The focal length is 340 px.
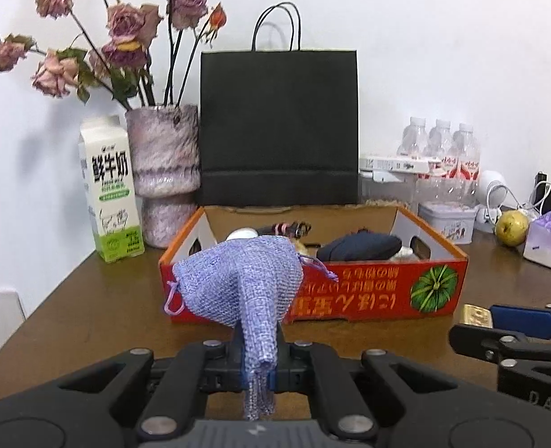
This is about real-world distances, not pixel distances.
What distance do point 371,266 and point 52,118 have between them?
0.681m

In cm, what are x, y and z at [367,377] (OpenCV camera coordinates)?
(2.6, 4.2, 8.4)

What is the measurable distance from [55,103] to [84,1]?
0.774 ft

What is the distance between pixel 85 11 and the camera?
514 millimetres

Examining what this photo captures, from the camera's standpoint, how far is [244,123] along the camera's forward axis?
20.10 inches

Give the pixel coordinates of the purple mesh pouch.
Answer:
(245, 279)

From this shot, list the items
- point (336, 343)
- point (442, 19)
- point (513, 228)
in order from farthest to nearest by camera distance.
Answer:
point (442, 19), point (513, 228), point (336, 343)

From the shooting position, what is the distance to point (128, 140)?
1.639ft

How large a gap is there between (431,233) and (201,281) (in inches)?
14.01

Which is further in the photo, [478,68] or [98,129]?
[478,68]

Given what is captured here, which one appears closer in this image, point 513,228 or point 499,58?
point 513,228

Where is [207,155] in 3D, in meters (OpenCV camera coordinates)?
(-0.108, -0.110, 0.521)

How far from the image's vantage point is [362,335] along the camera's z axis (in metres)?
0.316

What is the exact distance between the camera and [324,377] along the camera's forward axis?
0.077 m

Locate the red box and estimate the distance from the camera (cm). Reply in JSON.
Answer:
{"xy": [371, 291], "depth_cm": 32.6}

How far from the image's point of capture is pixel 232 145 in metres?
0.519

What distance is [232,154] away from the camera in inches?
20.57

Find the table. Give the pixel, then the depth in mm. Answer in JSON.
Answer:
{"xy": [80, 305], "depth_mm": 365}

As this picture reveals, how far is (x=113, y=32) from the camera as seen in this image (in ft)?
1.169

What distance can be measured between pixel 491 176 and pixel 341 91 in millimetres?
397
